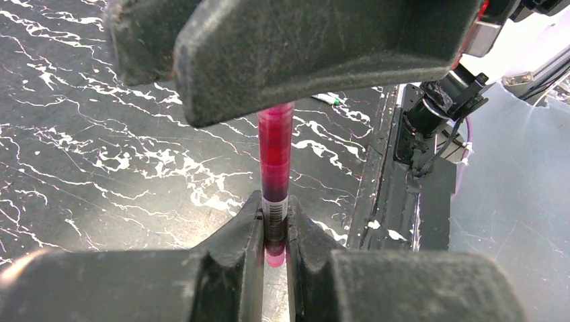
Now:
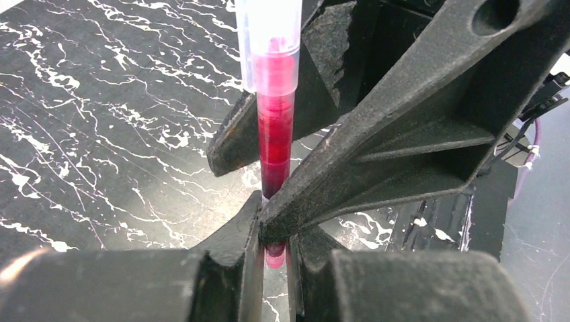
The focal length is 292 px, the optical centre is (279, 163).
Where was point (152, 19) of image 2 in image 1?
[83, 35]
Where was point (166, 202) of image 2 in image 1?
[106, 231]
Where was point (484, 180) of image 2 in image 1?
[428, 178]
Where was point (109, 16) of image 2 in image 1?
[31, 32]
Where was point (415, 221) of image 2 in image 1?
[369, 224]
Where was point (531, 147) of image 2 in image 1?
[465, 144]
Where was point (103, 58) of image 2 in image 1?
[26, 78]
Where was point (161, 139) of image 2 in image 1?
[98, 163]
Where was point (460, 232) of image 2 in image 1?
[411, 230]
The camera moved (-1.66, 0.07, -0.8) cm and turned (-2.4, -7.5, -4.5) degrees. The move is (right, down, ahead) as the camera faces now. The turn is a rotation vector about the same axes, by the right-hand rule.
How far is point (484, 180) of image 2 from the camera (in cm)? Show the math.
Match in image 1: (428, 178)
Lens distortion: small
Without the rotation = (428, 178) rotated by (2.4, 7.5, 4.5) degrees = (478, 181)
Shift in x = 478 - 484 = -6 px, too small to triangulate
Depth by eye ≈ 45.3 cm
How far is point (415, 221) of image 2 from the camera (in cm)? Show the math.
Match in image 1: (369, 224)
Lens distortion: small
Without the rotation = (369, 224) rotated by (2.4, 7.5, 4.5) degrees = (407, 223)
Shift in x = 407 - 415 = -8 px, too small to triangulate
Depth by eye ≈ 41.1 cm
